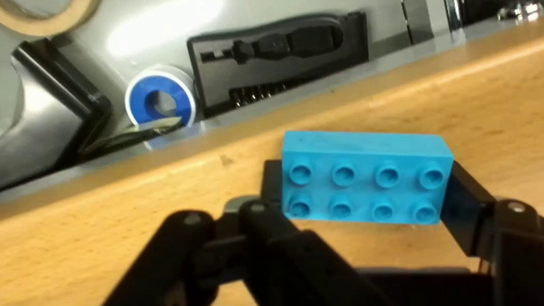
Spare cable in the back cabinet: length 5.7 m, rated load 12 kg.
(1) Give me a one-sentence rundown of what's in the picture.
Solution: A black gripper holds a light blue toy brick above a wooden surface, next to a grey drawer or tray holding tape rolls, a black tool case and other items.
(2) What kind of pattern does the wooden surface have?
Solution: Light wood grain
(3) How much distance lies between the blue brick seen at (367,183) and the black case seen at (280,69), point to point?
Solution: 0.153 m
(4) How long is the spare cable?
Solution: 5.7 m
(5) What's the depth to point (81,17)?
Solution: 0.289 m
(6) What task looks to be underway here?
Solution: Picking up or moving a toy brick
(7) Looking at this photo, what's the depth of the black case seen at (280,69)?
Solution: 0.282 m
